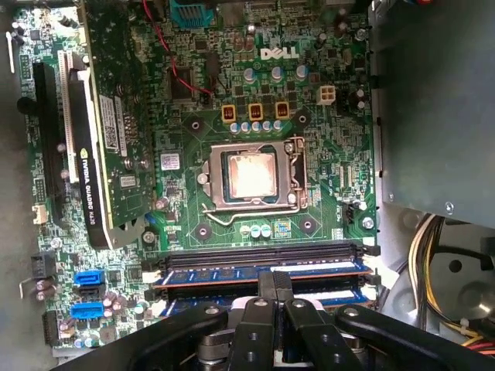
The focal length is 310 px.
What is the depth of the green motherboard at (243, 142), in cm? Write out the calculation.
Physical span ≈ 24.3 cm
Edge pixels: (31, 164), (371, 129)
Span in pixels = √((371 - 31)² + (164 - 129)²) = 342 px
Distance = focal length × physical span / span in pixels = 310 × 24.3 / 342 = 22.0 cm
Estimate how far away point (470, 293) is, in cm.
23.5
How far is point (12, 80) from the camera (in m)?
0.208
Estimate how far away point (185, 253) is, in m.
0.217
